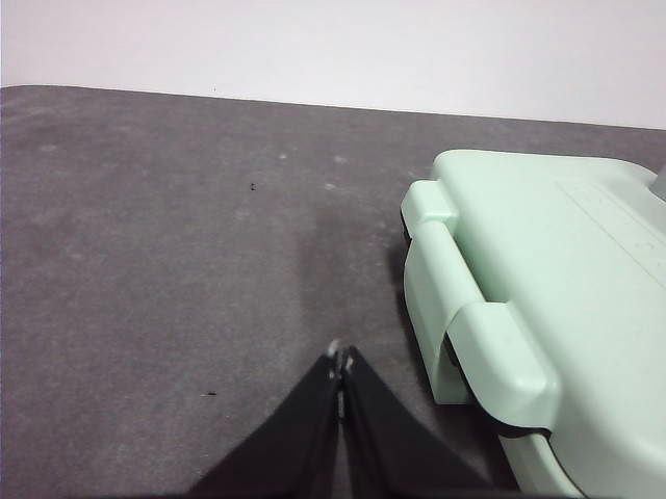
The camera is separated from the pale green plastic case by 0.21 metres.
